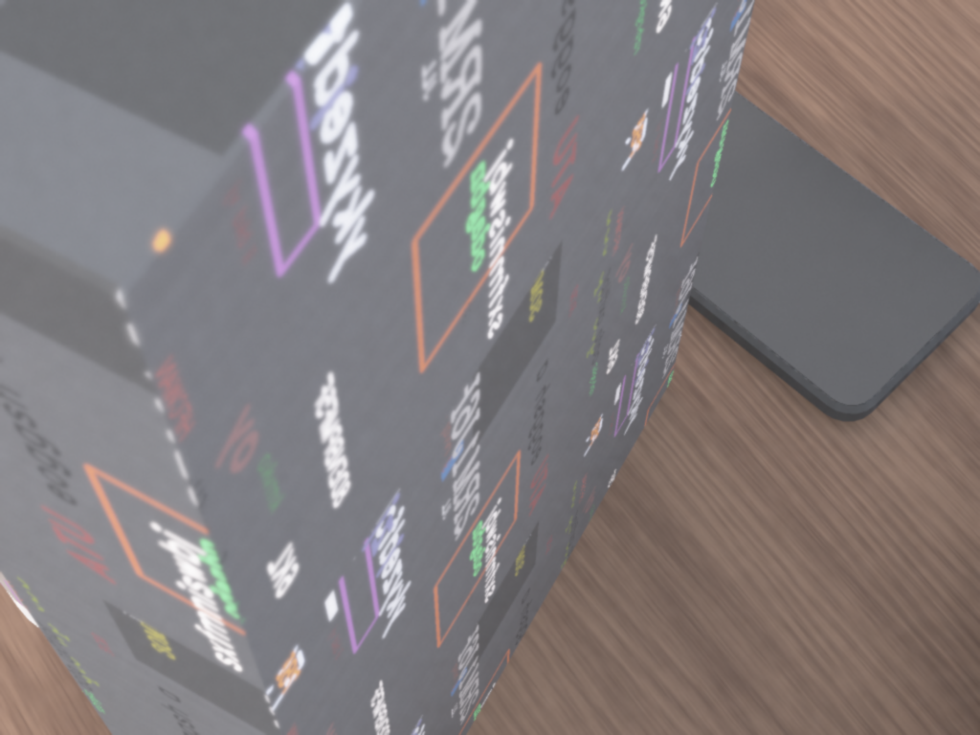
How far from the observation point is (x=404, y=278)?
204 mm

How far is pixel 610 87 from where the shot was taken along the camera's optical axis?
0.26 metres

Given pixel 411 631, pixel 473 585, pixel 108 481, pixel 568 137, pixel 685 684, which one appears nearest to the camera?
pixel 108 481

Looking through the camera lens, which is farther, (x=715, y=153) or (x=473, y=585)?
(x=715, y=153)

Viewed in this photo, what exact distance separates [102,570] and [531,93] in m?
0.09

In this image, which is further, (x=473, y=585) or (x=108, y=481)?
(x=473, y=585)

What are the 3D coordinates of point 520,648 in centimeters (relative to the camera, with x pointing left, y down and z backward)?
(-0.8, 7.8, -43.3)

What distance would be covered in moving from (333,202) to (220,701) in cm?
11.3

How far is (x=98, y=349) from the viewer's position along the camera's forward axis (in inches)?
5.93

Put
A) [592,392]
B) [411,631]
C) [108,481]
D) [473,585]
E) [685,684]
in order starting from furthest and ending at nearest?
[685,684]
[592,392]
[473,585]
[411,631]
[108,481]

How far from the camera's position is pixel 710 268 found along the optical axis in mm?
486

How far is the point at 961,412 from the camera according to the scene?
1.544 feet

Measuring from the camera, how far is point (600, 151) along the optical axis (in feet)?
0.88

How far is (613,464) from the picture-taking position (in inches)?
17.50

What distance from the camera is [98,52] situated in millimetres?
150

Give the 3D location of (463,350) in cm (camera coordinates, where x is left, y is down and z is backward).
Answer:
(0.4, -0.3, -24.6)

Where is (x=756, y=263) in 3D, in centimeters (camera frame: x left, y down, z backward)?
(-8.3, -3.2, -48.7)

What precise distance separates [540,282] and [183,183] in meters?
0.13

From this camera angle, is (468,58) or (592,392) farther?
(592,392)

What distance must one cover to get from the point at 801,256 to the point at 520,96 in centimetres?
28.9

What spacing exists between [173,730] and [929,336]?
273mm

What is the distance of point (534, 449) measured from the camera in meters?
0.33
